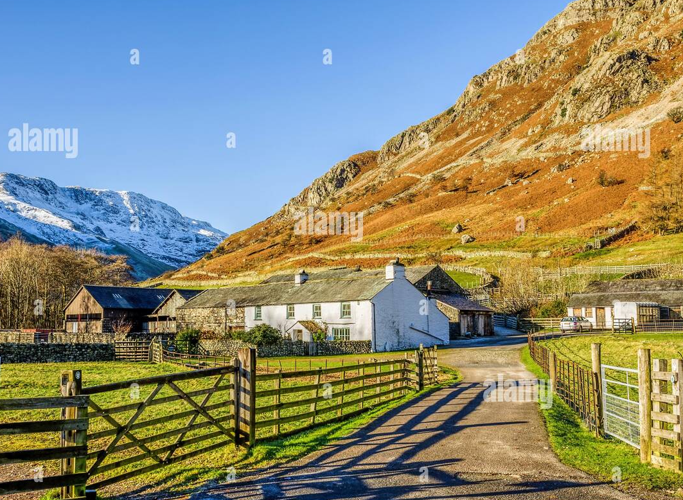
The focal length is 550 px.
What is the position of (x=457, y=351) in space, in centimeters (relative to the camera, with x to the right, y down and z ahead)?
(948, 828, 4495)

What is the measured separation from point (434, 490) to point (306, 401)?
568 cm

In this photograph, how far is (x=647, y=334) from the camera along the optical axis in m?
44.4

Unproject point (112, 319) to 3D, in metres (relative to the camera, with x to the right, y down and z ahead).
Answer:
(-28.26, 8.54, 66.95)

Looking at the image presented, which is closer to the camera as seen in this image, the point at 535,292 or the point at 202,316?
the point at 202,316

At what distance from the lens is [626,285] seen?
198ft

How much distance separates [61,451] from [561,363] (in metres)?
18.9

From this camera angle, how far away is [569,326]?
54.1m

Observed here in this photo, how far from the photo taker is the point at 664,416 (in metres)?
10.1

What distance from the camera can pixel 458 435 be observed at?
13.0 metres

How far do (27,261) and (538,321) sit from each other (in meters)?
67.8

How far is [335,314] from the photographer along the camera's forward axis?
1948 inches

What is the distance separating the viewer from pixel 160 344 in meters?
44.1

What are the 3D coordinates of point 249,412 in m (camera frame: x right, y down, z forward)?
(-1.99, 3.53, 11.81)

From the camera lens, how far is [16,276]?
7397cm

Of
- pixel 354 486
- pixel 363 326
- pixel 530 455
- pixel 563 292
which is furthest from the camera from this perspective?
pixel 563 292

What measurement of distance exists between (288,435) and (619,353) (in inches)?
1099

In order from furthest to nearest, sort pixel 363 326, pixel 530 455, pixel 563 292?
pixel 563 292 → pixel 363 326 → pixel 530 455

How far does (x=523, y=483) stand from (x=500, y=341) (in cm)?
4540

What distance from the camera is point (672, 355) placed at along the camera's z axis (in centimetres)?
3015

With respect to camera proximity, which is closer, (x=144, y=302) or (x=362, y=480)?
(x=362, y=480)

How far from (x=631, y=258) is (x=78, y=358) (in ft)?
225

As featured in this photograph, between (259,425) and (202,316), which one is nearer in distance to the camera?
(259,425)
